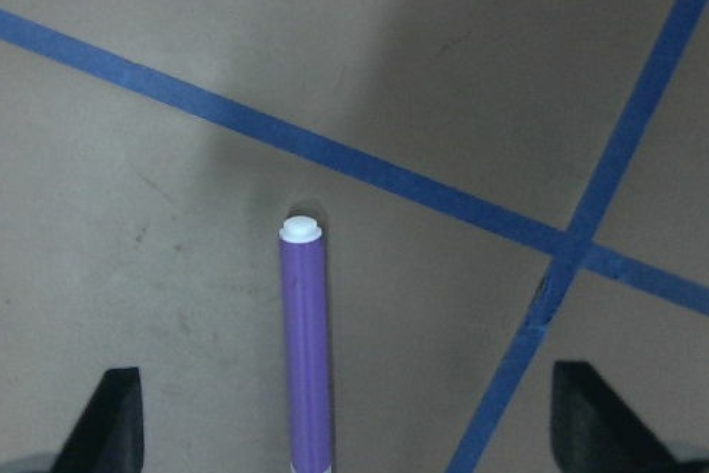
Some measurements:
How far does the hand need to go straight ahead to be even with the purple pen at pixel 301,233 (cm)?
7.5 centimeters
